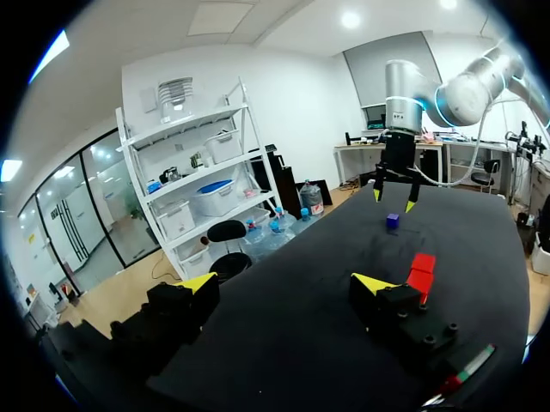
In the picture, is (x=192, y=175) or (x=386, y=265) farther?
(x=192, y=175)

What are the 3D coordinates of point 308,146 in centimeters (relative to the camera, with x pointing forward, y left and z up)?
(234.4, -35.2, 86.4)

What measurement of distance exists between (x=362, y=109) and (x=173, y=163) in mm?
3132

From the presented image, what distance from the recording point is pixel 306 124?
2237 millimetres

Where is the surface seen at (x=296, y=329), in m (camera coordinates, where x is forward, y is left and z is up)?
(0.257, -0.022, -0.202)

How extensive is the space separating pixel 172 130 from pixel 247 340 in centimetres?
153.7

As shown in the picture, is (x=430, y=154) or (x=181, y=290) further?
(x=430, y=154)

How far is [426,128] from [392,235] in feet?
7.56

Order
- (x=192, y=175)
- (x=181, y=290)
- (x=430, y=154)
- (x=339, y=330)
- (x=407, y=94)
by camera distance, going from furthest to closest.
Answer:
(x=430, y=154)
(x=192, y=175)
(x=407, y=94)
(x=339, y=330)
(x=181, y=290)

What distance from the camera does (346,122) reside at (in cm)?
263.5

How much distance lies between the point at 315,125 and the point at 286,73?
862mm

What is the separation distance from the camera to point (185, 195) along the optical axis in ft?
5.07

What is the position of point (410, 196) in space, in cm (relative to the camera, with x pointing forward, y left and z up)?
(36.5, -31.3, 3.3)

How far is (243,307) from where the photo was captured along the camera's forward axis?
326 mm

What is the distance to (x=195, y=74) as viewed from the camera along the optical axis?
4.326ft

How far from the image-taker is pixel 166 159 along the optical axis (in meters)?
1.41

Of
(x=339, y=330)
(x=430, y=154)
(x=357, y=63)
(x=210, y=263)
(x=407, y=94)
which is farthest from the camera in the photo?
(x=357, y=63)

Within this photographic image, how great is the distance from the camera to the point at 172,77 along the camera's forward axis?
119.0 centimetres

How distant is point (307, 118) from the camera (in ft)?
7.30

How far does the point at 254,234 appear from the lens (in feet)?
4.58

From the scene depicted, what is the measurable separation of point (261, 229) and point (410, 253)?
117.8 cm

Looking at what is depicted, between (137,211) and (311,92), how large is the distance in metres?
3.17

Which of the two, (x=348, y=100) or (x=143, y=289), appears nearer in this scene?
(x=143, y=289)
